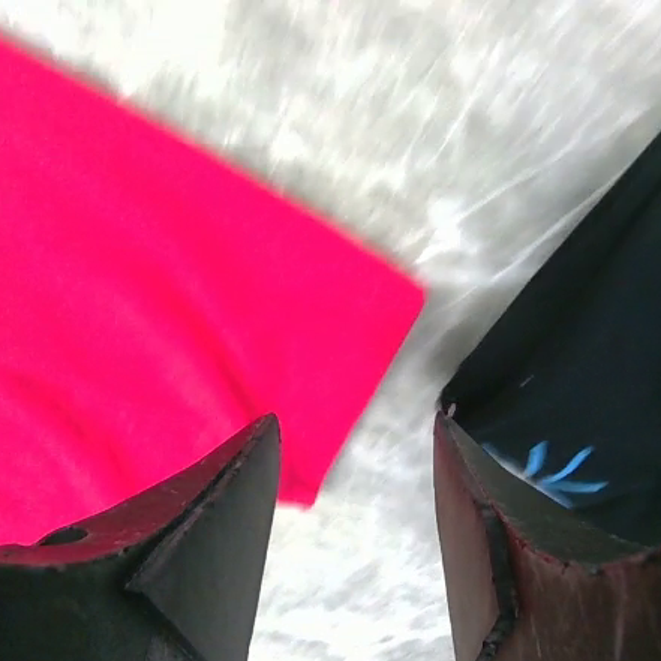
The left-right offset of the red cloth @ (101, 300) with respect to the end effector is 3.4 in left.
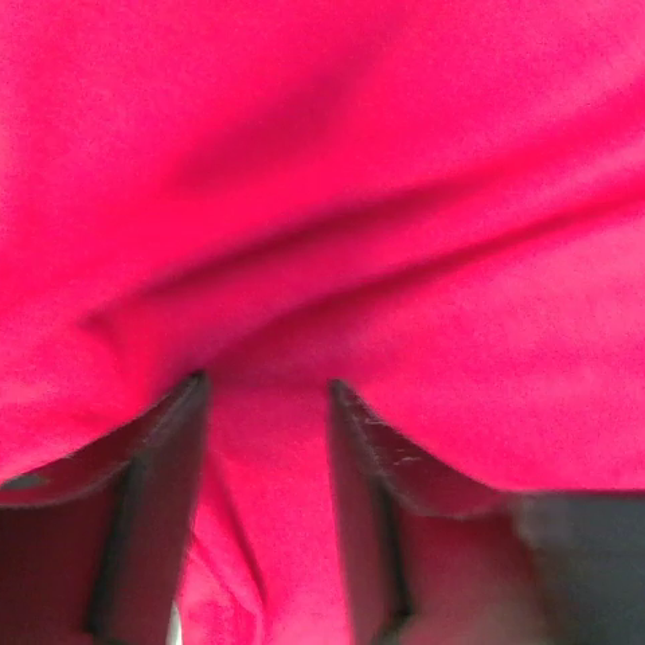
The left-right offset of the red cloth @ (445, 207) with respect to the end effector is 1.8 in right.
